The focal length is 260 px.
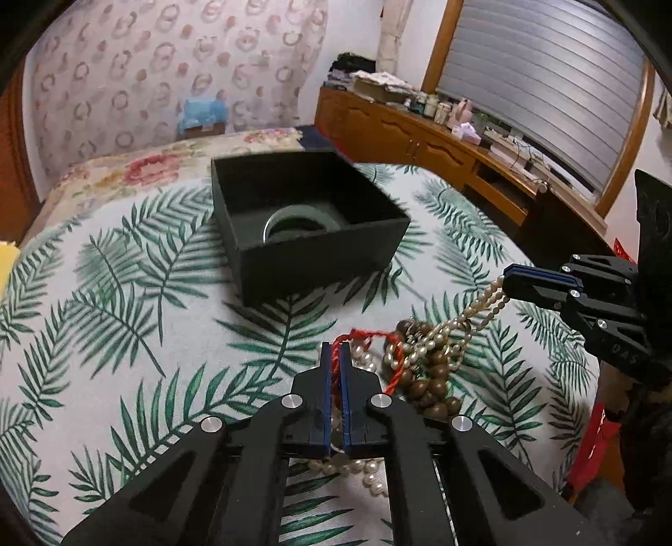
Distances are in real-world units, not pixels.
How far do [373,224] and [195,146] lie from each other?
1211 millimetres

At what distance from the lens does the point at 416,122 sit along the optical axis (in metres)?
1.23

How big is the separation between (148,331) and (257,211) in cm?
15.1

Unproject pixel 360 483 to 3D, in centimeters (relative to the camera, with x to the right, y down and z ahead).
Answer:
(1.4, 10.9, 11.2)

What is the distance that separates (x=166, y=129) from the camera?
52.64 inches

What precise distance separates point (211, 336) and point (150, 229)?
0.452 feet

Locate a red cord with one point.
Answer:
(361,336)

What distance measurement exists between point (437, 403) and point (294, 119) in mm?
2293

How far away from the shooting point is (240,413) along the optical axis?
125 mm

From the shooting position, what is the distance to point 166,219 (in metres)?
0.21

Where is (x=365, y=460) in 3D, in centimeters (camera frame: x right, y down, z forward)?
(1.6, 9.4, 11.6)

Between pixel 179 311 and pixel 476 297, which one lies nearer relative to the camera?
pixel 179 311

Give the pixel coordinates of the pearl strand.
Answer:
(483,311)

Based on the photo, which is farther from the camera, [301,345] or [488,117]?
[488,117]

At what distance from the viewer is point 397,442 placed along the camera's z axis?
0.06 meters

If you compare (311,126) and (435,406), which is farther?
(311,126)

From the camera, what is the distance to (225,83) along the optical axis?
1341 millimetres

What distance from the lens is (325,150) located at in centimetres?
23.8

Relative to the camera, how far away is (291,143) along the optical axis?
1.13 meters
